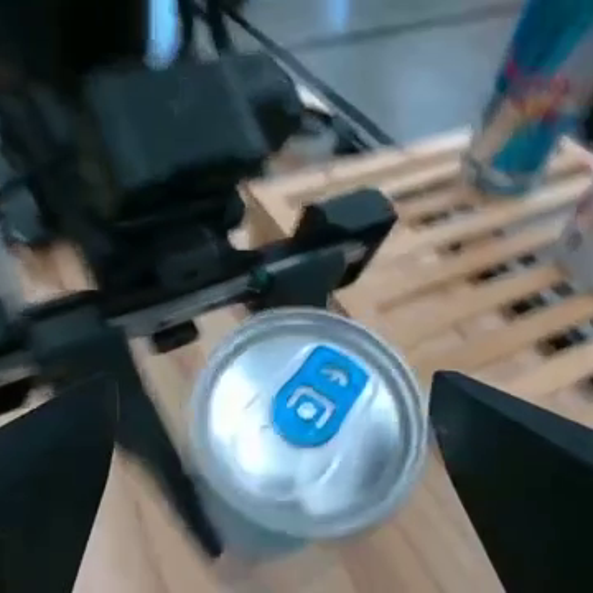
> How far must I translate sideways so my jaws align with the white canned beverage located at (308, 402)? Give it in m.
0.006 to the right
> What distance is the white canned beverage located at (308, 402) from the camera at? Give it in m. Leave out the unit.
0.109
